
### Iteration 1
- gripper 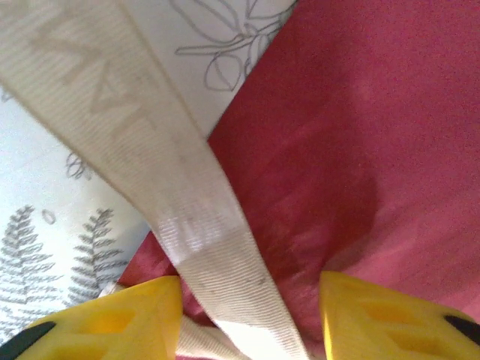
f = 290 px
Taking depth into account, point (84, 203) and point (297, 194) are 6cm apart.

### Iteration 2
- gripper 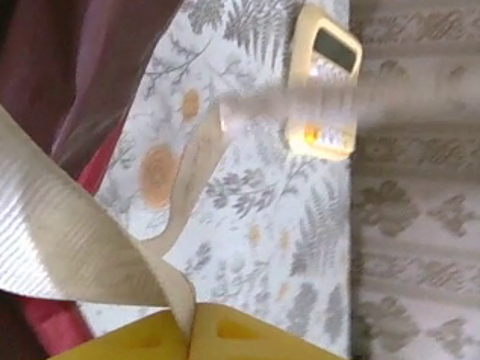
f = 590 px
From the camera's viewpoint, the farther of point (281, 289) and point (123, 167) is point (281, 289).
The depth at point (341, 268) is 66cm.
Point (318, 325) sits 61cm from the camera.
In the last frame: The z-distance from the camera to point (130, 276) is 10cm.
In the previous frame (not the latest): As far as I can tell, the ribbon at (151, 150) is 7cm from the camera.

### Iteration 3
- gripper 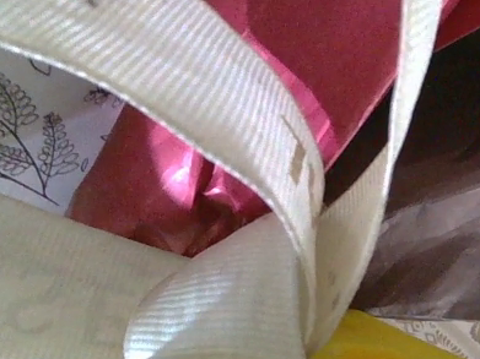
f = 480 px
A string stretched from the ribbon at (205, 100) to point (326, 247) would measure 3cm.
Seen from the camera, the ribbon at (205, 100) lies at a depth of 6cm.

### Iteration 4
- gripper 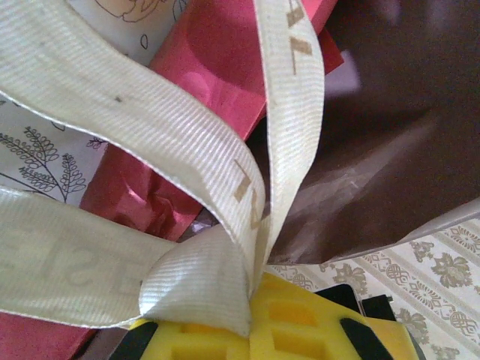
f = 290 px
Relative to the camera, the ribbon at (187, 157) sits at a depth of 6cm.
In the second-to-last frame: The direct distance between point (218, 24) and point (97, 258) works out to 4cm.
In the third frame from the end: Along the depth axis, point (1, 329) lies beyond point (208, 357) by 12cm.
